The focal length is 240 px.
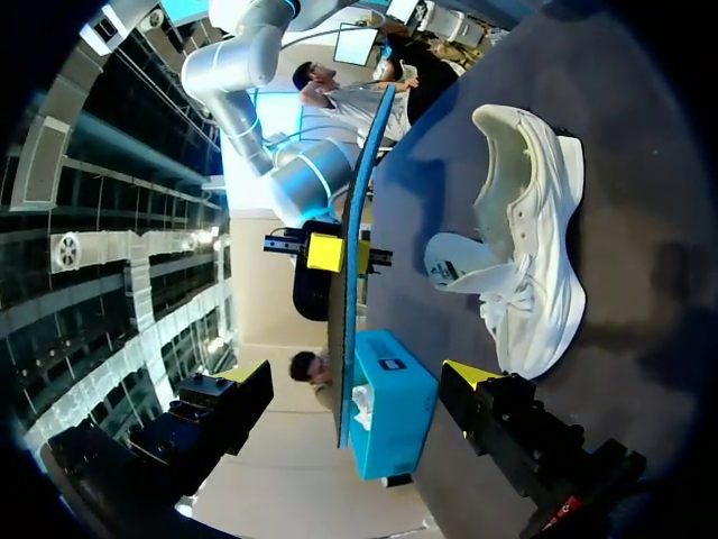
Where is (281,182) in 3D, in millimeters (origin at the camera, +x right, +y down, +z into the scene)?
(-127, -155, 363)

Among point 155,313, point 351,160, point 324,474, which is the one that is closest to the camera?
point 351,160

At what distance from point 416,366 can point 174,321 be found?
563.9cm

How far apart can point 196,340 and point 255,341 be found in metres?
3.874

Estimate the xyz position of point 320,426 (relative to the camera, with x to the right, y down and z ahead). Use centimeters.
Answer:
(-36.6, 150.7, 200.2)

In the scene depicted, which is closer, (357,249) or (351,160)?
(357,249)

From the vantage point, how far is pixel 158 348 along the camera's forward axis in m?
3.455

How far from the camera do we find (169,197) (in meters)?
3.906

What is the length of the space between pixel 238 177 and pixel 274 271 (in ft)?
3.350

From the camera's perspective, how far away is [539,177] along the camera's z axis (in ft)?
0.455

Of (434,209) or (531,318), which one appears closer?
(531,318)

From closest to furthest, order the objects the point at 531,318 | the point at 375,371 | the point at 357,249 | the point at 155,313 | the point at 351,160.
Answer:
the point at 357,249 → the point at 531,318 → the point at 351,160 → the point at 375,371 → the point at 155,313

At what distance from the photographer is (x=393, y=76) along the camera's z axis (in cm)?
141.6

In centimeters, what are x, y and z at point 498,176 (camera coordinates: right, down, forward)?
(15.1, -10.4, 20.4)

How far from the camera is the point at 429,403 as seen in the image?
1.407ft

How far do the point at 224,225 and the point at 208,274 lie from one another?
4.834ft

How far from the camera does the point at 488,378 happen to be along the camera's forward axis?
0.073 metres

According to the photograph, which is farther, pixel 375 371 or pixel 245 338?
pixel 245 338

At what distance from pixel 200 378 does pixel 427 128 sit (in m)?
0.642

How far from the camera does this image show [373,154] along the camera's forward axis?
0.120 meters

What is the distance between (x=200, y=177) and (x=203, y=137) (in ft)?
3.677

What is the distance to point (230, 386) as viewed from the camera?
68mm

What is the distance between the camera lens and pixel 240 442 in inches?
2.53
